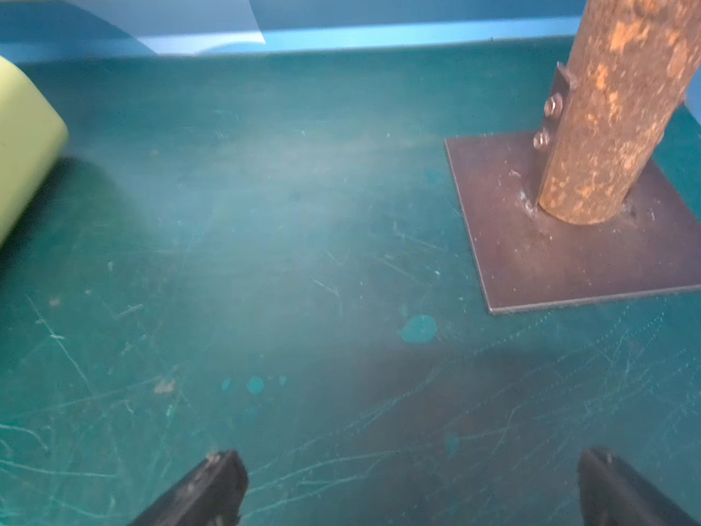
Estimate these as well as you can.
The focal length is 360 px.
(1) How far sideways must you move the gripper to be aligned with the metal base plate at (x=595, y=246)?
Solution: Roughly 12cm to the right for the metal base plate at (x=595, y=246).
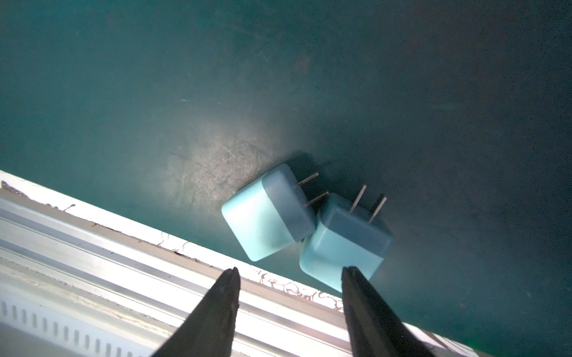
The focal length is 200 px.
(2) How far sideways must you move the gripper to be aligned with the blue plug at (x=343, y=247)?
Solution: Roughly 3cm to the right for the blue plug at (x=343, y=247).
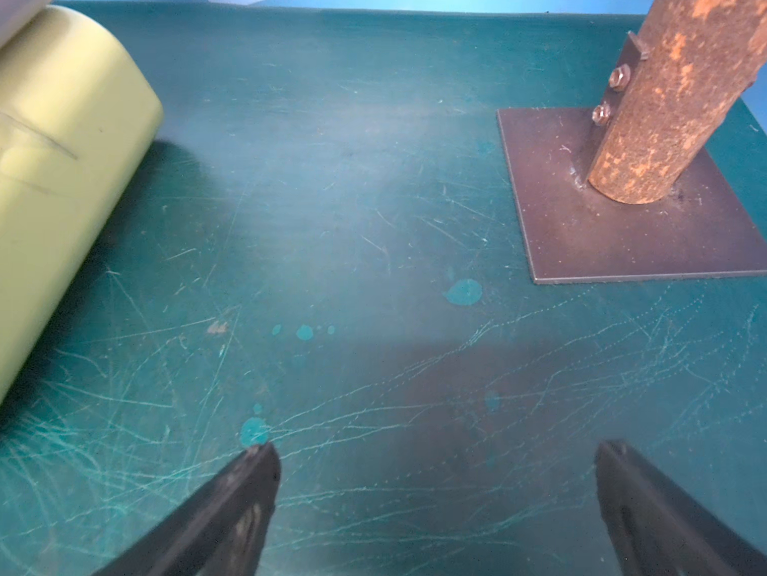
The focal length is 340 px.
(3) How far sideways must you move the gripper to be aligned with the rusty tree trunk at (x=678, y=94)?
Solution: Roughly 12cm to the right for the rusty tree trunk at (x=678, y=94).
